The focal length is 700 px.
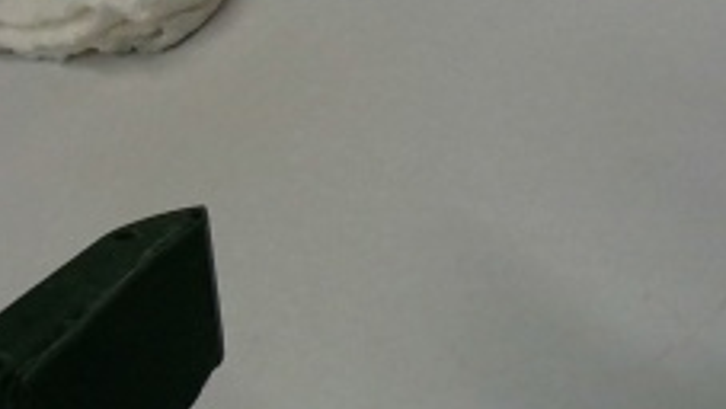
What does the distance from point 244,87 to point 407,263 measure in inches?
3.86

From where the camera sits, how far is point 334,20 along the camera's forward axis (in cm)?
24.4

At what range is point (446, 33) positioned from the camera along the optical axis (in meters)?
0.22

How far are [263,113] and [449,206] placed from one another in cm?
7.7

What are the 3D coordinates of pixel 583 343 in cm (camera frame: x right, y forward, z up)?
(4.6, 14.0, -2.9)

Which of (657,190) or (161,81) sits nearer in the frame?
(657,190)

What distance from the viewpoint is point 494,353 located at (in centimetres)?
14.6

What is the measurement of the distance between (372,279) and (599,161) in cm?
6.3

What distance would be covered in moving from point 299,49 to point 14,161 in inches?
4.00

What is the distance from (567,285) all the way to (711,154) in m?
0.05

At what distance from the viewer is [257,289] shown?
0.594 ft

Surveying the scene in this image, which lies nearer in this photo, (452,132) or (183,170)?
(452,132)

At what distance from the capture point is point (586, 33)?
0.20 meters

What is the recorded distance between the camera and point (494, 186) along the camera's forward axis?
17.4 cm

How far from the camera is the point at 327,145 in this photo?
0.672ft

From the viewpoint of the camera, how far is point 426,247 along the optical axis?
170 millimetres

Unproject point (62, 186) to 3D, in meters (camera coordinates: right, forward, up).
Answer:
(-0.092, 0.235, 0.006)

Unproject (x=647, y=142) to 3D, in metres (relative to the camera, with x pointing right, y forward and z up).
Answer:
(0.071, 0.165, 0.016)

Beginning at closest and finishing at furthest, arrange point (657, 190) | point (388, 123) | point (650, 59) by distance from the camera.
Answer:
point (657, 190) < point (650, 59) < point (388, 123)

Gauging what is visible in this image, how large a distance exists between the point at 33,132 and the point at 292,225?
121 millimetres

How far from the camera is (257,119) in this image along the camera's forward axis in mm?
223

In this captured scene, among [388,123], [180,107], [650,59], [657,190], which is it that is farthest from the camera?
[180,107]

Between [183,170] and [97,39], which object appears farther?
[97,39]
